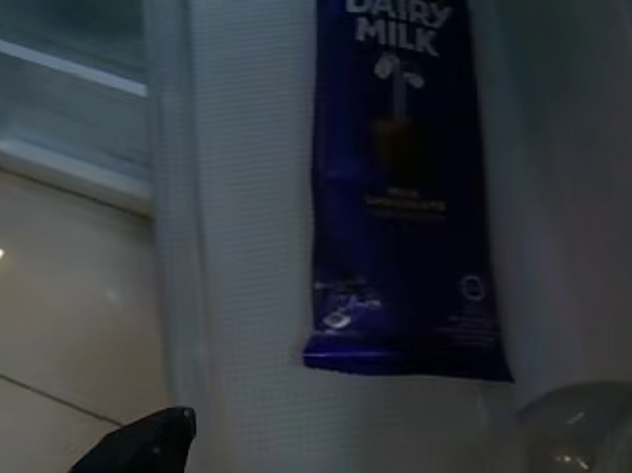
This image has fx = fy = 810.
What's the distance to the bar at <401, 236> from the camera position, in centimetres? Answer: Depth: 24.9 cm.
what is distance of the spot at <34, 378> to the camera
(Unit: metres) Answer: About 0.905 m from the camera.
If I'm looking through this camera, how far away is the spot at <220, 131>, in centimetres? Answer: Roughly 28.9 cm from the viewpoint.
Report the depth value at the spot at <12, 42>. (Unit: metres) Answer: I'd say 0.740 m.
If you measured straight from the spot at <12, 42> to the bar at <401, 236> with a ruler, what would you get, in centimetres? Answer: That's roughly 59.8 cm.
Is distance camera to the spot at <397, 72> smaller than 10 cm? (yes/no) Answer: no
